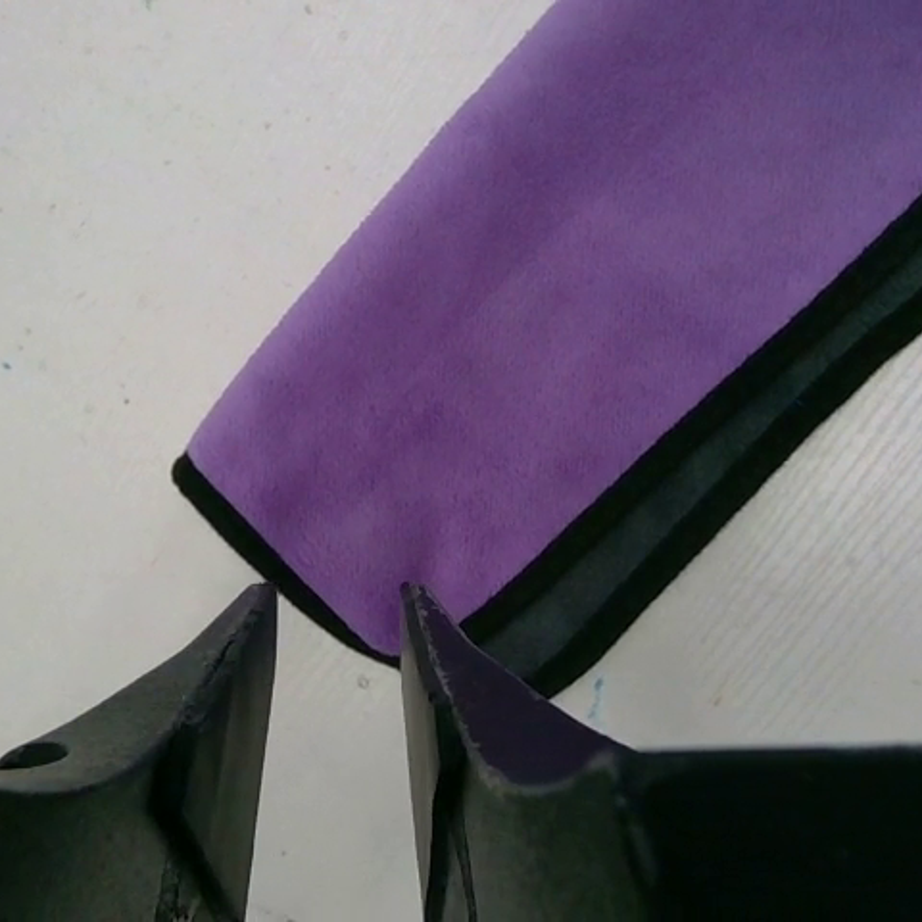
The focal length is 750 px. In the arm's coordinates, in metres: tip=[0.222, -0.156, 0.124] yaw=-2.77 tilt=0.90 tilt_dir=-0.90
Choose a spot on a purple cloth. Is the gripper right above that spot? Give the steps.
Purple cloth: pixel (669, 168)
Going straight down, the gripper lands at: (467, 542)
Offset right in the image ≈ 0.064 m
Offset up in the image ≈ 0.118 m
Image right, in the arm's axes = (cos(yaw), sin(yaw)) = (cos(-2.77), sin(-2.77)) = (-0.932, -0.363)
Image up, in the arm's axes = (-sin(yaw), cos(yaw)) = (0.363, -0.932)
Move = offset right · image right + offset up · image up = 0.064 · (-0.932, -0.363) + 0.118 · (0.363, -0.932) = (-0.017, -0.133) m
New position = tip + move = (0.222, -0.156) + (-0.017, -0.133) = (0.205, -0.289) m
Distance to move = √((-0.017)² + (-0.133)²) = 0.134 m
Lined up (within 0.02 m)? 0.134 ≥ 0.02, so no
